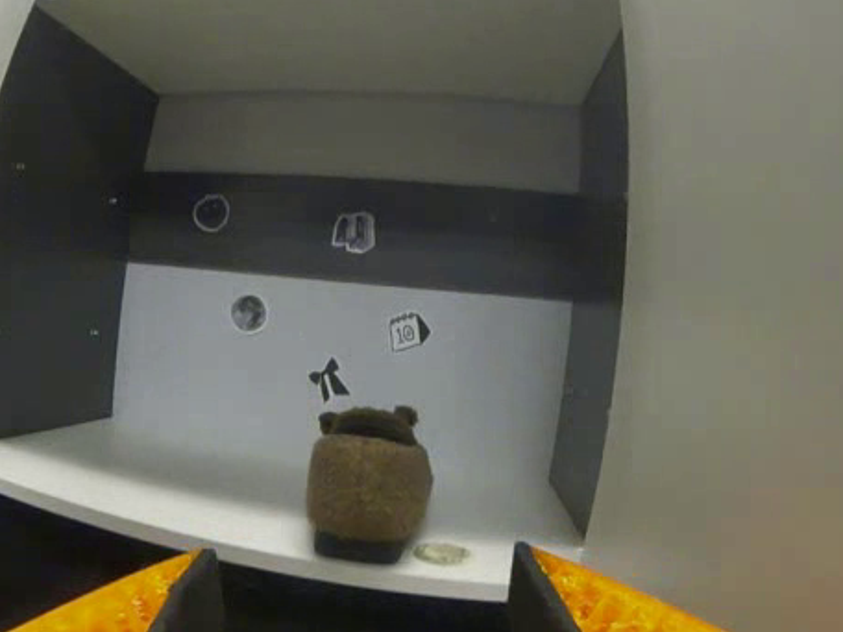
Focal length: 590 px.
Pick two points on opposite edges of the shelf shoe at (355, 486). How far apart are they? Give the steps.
True span ≈ 7.9 cm
Edges: (307, 486), (433, 486)
Apparent span = 433 - 307 = 126 px
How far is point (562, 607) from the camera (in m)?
0.107
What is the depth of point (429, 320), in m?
0.585
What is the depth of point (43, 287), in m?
0.491
